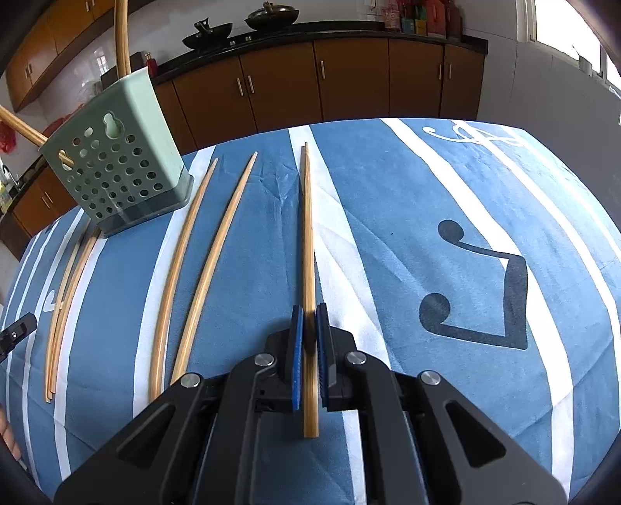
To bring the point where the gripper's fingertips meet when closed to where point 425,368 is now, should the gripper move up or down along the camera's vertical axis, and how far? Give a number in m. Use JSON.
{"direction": "down", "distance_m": 0.025}

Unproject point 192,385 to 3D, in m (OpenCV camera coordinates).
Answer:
(-0.038, 0.043, 0.062)

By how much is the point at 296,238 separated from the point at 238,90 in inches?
49.57

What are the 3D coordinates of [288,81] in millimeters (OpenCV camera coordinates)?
(-115, -906, 1035)

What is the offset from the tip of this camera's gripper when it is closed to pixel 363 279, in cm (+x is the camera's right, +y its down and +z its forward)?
(3.2, -2.0, 1.5)

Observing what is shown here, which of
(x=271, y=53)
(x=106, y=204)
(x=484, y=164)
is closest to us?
(x=106, y=204)

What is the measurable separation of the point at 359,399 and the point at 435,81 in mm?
1667

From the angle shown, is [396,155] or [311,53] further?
[311,53]

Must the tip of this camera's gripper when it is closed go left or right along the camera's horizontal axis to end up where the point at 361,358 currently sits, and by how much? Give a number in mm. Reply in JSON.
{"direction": "right", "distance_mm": 17}

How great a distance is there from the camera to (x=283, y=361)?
8.2 cm

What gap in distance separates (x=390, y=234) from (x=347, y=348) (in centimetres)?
10.0

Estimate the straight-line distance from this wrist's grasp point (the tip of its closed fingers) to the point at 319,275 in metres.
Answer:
0.031

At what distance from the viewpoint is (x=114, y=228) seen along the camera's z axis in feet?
0.687

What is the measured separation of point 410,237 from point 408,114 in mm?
1504

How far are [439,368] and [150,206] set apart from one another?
0.279 m

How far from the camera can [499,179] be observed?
0.198 meters

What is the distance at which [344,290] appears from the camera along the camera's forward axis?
0.141 m

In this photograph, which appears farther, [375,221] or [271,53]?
[271,53]

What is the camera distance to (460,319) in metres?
0.118

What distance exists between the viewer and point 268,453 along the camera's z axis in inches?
3.42

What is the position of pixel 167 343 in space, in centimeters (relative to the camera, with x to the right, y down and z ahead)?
(-9.4, 6.0, 12.9)

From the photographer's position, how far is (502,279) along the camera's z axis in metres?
0.127

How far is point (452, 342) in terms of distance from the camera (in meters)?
0.111

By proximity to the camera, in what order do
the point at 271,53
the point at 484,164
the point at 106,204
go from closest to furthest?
the point at 106,204, the point at 484,164, the point at 271,53

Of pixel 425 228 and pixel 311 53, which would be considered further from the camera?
pixel 311 53

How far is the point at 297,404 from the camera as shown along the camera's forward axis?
6.7 centimetres

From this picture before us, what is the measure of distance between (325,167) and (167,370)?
218 millimetres
